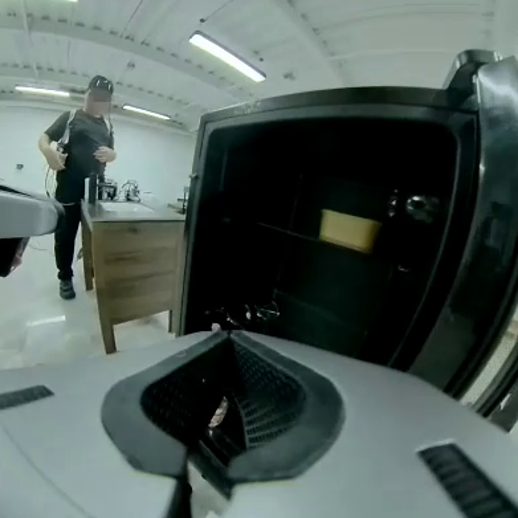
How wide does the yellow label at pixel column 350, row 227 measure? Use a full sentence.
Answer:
The yellow label at pixel column 350, row 227 is approximately 2.2in in width.
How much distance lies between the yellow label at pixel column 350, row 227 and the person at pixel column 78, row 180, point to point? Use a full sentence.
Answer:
From the yellow label at pixel column 350, row 227 to the person at pixel column 78, row 180 it is 62.9in.
